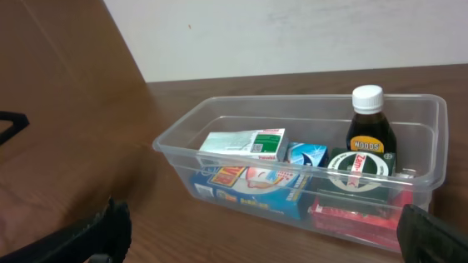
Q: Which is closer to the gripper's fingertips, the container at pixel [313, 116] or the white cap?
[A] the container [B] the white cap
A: B
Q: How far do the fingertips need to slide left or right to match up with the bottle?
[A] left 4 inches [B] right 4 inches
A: B
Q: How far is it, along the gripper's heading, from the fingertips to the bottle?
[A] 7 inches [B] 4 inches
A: A
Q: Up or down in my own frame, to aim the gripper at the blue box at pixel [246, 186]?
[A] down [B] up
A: A
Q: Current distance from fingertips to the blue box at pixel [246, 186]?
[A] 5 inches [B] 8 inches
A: B
